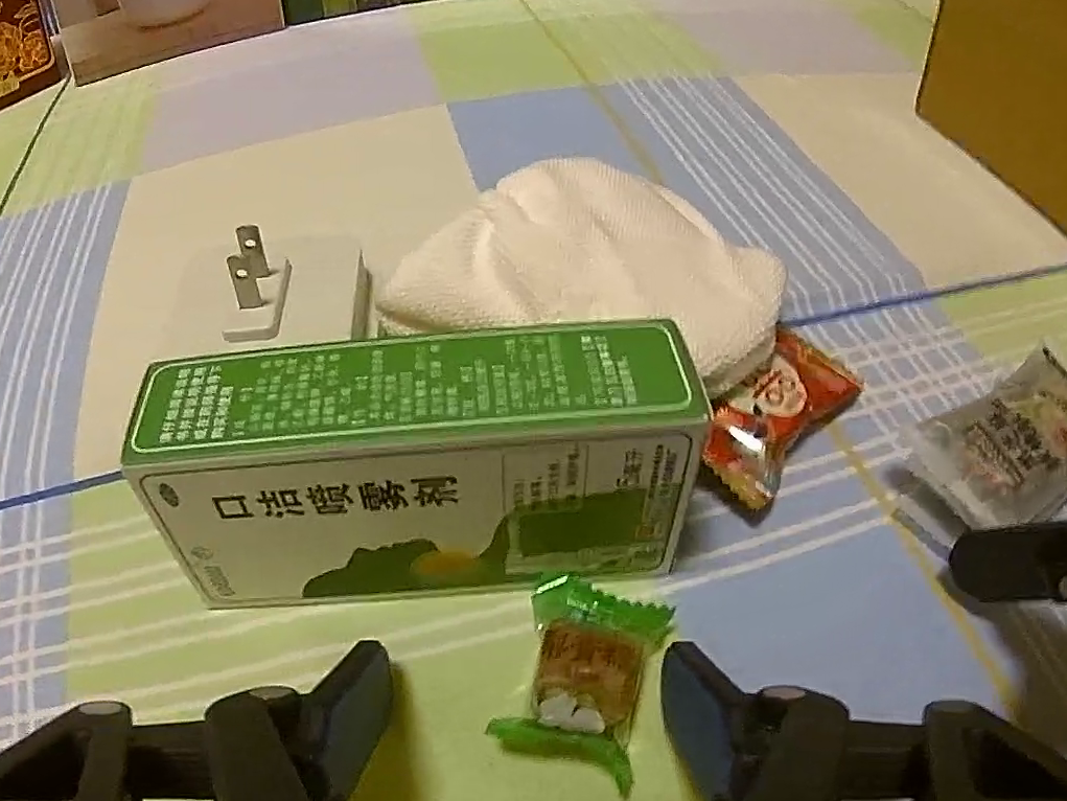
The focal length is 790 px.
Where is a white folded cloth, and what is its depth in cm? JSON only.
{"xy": [588, 266], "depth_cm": 19.0}
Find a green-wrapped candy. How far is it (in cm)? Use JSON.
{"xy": [583, 679], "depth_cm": 15.2}
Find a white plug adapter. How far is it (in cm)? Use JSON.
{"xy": [280, 291], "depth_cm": 19.8}
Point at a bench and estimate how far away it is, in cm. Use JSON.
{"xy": [23, 455], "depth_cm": 20.3}
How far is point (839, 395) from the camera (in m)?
0.210
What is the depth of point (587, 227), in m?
0.195
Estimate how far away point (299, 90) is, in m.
0.338
